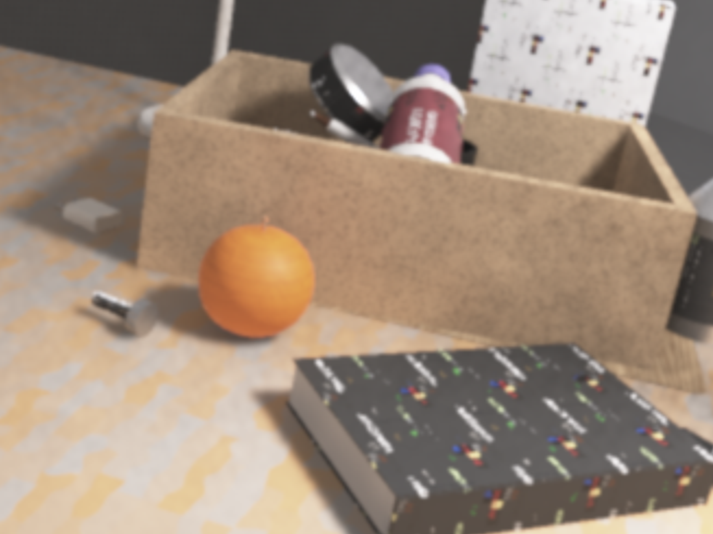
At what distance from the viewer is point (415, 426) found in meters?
0.601

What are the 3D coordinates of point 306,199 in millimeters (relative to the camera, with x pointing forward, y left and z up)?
(770, 36, 48)

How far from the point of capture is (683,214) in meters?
0.746

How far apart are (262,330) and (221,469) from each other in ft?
0.470

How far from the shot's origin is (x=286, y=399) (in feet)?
2.178

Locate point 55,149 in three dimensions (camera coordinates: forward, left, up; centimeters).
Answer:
(103.1, 28.9, 11.3)

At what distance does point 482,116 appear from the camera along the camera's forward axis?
98.6 centimetres

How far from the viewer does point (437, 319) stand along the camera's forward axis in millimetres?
792

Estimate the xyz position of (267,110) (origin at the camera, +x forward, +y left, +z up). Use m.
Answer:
(1.005, 0.083, 0.146)

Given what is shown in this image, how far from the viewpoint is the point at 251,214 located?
779 millimetres

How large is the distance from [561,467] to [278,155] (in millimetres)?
300

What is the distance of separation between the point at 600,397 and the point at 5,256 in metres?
0.428

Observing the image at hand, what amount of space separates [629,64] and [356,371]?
1.564 feet

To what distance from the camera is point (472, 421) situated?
24.26 inches

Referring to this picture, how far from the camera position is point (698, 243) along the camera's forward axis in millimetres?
831

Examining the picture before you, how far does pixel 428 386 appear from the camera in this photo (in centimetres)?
64.6
